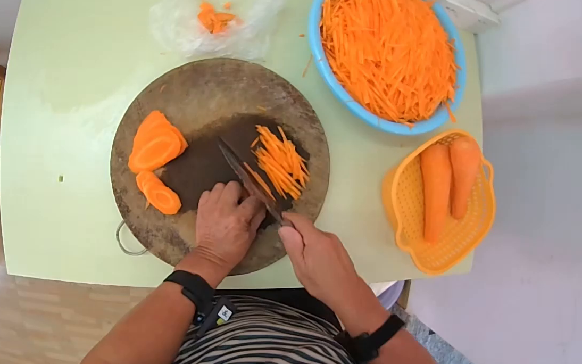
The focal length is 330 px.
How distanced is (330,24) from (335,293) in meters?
0.372

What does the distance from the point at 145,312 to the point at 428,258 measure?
1.588ft

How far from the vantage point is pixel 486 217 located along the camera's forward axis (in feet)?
1.782

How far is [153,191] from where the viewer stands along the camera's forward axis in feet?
1.446

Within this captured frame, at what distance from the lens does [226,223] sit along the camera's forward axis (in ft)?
1.403

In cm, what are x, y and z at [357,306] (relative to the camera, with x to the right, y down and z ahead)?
(8.4, 14.9, 37.1)

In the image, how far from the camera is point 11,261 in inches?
16.66

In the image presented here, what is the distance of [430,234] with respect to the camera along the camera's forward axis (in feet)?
1.891

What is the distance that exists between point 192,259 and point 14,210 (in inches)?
14.18

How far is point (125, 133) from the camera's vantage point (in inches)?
17.34

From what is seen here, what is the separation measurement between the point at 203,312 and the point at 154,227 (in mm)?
155

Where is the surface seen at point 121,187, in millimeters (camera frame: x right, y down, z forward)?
(-254, 7, 445)

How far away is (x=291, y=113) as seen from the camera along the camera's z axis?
1.644 feet

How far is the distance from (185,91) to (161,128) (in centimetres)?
7.6

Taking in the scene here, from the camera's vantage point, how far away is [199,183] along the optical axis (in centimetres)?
46.7

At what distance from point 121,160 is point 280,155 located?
0.241 m

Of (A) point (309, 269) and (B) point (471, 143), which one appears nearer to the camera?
(A) point (309, 269)

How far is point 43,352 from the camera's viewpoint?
962mm

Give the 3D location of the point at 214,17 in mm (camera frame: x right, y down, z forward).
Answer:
(-119, -274, 485)
